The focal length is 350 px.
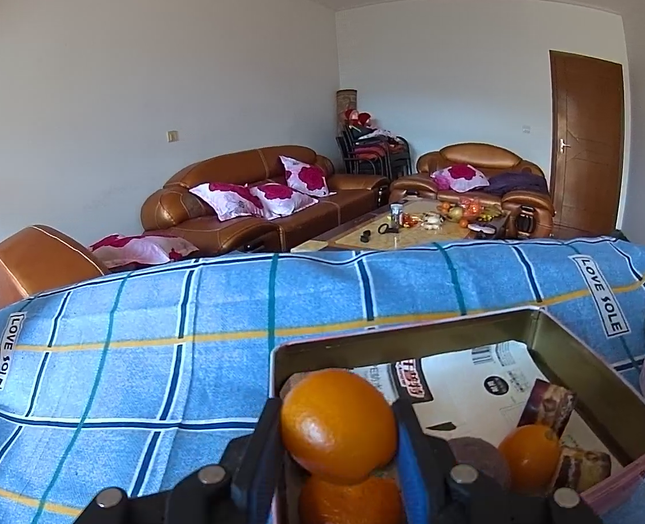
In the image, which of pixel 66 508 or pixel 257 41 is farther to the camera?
pixel 257 41

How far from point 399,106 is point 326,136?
96.3 centimetres

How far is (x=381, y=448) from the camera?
0.088 m

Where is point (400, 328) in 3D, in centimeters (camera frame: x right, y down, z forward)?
(5.1, 4.3, 22.1)

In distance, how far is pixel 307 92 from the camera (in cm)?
366.6

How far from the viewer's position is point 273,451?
0.086m

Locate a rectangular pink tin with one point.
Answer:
[628,478]

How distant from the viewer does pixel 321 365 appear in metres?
0.224

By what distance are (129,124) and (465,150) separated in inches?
123.28

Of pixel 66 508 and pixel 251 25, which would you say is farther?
pixel 251 25

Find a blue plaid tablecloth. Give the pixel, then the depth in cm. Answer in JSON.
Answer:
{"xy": [131, 374], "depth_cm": 24.4}

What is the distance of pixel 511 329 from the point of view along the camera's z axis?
0.767 ft

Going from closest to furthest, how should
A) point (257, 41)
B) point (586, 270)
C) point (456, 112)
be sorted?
point (586, 270) → point (257, 41) → point (456, 112)

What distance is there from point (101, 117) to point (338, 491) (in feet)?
8.448

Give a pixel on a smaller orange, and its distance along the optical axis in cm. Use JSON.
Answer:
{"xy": [531, 454], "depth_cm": 12.2}

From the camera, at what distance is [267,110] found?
3.203 metres

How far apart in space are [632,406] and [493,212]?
2076 mm

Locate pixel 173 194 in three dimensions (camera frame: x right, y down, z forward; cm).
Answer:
(-101.1, -48.7, 222.0)

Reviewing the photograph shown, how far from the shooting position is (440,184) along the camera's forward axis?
311.5cm

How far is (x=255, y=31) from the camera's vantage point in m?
2.876

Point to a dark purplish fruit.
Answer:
(479, 460)
